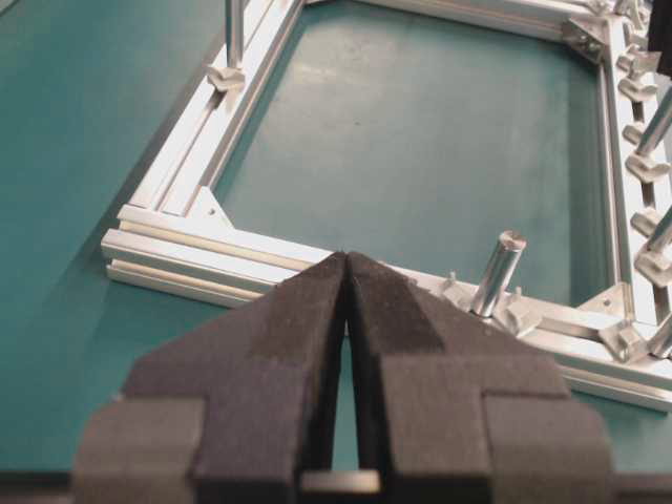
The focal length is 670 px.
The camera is 30 centimeters above the table.
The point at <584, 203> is 0 centimeters above the table.
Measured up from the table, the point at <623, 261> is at 2 centimeters.
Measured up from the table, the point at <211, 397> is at 24 centimeters.
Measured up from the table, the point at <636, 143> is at 4 centimeters.
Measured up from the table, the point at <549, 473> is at 24 centimeters.
